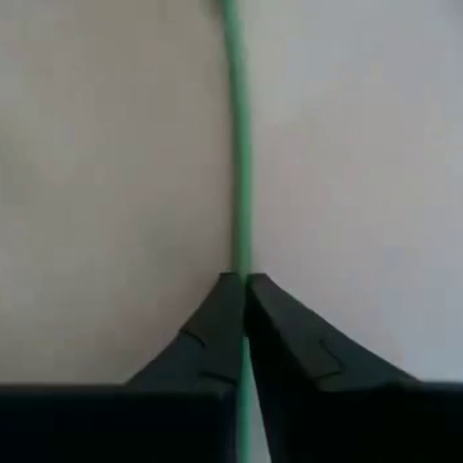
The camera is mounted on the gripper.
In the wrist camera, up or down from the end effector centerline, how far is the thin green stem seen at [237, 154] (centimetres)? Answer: 3.5 cm up
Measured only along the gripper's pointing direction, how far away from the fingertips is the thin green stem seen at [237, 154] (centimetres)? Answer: 1.3 cm
